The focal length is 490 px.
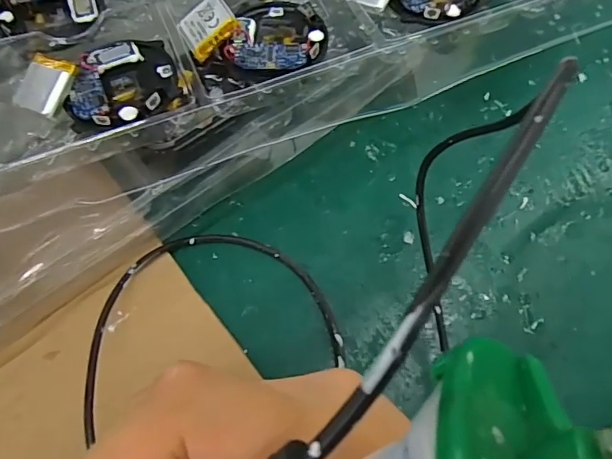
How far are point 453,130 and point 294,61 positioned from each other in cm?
9.6

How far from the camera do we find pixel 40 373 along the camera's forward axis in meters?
0.182

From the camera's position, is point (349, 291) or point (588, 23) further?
point (588, 23)

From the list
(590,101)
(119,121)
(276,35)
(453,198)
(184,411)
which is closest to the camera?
(184,411)

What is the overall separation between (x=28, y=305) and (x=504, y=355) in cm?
16.5

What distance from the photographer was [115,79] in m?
0.185

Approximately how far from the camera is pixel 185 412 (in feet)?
0.302

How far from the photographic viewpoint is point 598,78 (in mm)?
250

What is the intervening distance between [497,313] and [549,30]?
165 millimetres

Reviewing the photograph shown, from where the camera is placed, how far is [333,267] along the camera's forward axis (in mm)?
207

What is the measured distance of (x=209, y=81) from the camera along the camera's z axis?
0.615ft

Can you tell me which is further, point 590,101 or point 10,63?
point 590,101

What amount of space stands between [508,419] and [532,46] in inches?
9.75

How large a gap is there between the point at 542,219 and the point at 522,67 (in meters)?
0.088

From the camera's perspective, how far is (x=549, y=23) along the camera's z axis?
26.6cm

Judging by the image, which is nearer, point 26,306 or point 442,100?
point 26,306

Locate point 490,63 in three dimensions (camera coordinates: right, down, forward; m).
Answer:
(0.098, -0.088, 0.254)

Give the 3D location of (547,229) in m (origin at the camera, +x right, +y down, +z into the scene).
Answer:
(0.108, 0.000, 0.219)

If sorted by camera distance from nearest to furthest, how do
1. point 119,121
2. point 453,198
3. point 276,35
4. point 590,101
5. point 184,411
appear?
1. point 184,411
2. point 119,121
3. point 276,35
4. point 453,198
5. point 590,101

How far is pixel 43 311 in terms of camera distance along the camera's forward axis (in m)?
0.183

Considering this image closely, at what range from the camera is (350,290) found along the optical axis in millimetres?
204

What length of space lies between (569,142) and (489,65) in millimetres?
57

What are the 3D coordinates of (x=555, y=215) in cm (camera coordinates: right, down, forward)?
(11.3, -0.6, 22.2)
